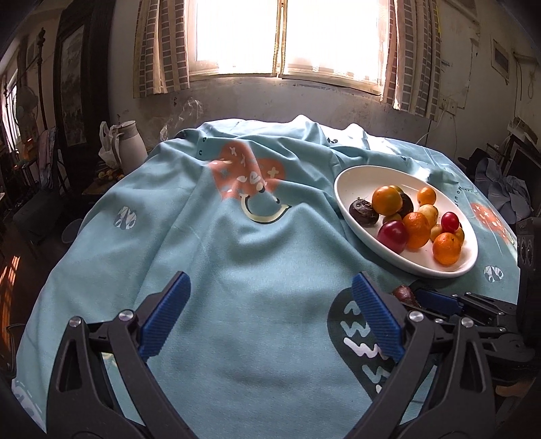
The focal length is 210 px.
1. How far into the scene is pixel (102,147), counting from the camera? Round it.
75 centimeters
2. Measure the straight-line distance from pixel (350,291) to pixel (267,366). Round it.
11 centimeters
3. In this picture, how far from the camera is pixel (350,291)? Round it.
18 centimeters
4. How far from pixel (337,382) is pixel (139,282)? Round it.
21 centimeters
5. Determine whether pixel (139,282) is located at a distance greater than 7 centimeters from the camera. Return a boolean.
True
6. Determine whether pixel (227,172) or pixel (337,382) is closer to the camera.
Pixel (337,382)
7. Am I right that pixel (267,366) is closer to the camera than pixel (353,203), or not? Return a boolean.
True
